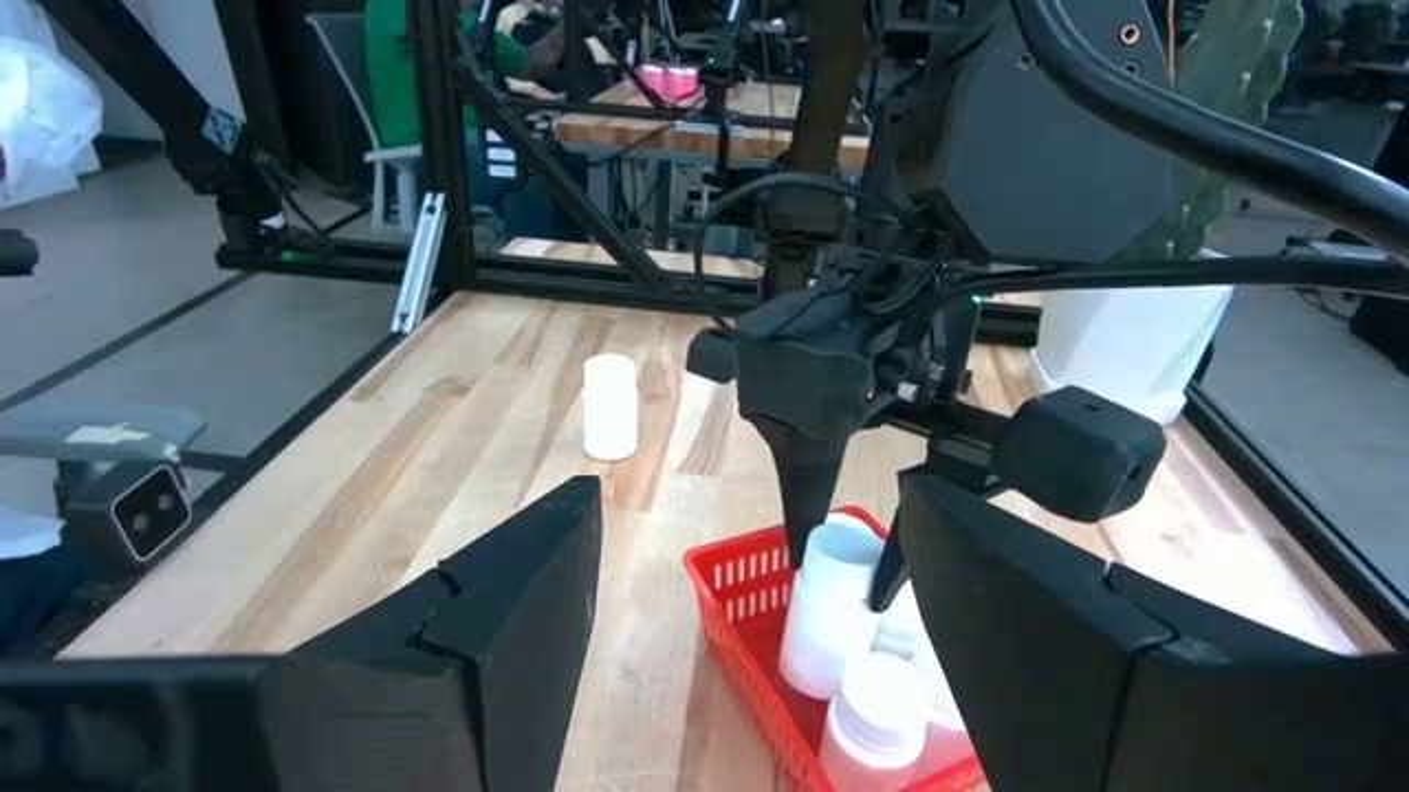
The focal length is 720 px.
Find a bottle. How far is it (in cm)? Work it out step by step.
Position in the image: (872, 735)
Opposite edges: (826, 722), (923, 722)
Size in the image = 923 - 826 = 97 px
Actual size ≈ 3.9 cm
Depth = focal length × actual size / size in the image = 720 × 3.9 / 97 = 28.9 cm
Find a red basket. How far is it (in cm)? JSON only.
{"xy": [740, 573], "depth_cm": 38.7}
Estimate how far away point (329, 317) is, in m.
2.54
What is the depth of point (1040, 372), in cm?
65.3
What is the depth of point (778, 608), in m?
0.40
